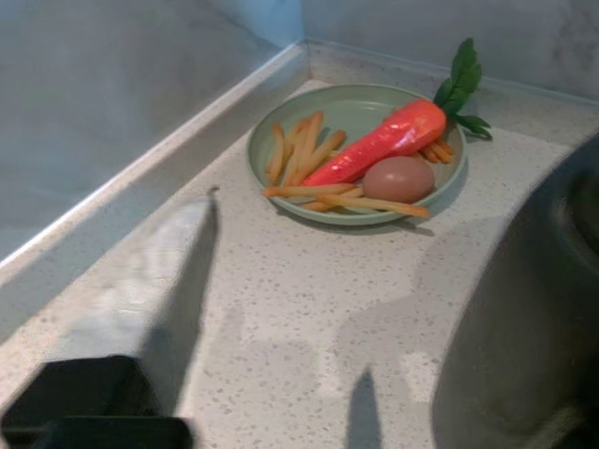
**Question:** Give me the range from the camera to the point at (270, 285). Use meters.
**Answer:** 0.343 m

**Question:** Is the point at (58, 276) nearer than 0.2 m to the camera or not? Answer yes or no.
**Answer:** no

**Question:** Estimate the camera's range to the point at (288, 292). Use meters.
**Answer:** 0.337 m

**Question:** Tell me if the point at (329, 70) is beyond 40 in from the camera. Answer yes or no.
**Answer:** no

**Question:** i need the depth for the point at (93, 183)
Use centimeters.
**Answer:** 36.7 cm

